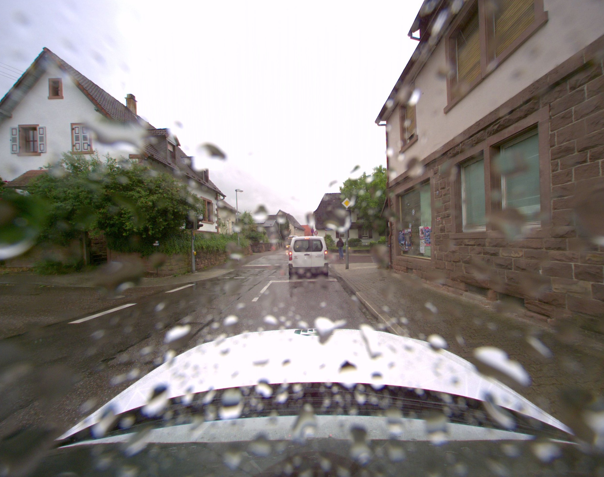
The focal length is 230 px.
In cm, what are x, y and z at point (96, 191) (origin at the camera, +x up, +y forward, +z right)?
(183, 966, -820)

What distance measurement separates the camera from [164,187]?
35.8 feet

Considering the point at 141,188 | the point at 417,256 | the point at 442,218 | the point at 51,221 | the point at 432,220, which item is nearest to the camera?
the point at 442,218

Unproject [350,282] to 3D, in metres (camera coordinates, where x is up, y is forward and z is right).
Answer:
(-1.49, 7.98, 1.67)

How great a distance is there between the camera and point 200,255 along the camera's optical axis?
14346mm

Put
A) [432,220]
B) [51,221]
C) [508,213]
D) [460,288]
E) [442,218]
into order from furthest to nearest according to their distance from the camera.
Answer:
[51,221]
[432,220]
[442,218]
[460,288]
[508,213]

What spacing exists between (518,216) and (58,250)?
17034mm

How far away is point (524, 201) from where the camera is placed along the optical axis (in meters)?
3.97

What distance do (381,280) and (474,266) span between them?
329cm

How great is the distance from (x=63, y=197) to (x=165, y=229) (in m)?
3.53

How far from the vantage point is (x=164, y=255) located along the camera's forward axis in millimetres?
11546

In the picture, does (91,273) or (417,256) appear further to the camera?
(91,273)

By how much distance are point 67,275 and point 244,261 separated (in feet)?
32.3

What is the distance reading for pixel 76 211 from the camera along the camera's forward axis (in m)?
9.39

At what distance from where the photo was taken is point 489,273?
4481 mm

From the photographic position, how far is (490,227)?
14.7 ft

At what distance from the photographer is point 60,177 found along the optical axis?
9.78 meters

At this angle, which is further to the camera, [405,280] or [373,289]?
[405,280]

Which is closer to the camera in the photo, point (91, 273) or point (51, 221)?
point (51, 221)

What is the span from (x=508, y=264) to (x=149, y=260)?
1322 centimetres

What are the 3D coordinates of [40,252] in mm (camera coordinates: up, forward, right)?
(-676, 11426, -12221)

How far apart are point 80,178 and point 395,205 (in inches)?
500

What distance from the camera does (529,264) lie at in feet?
11.9
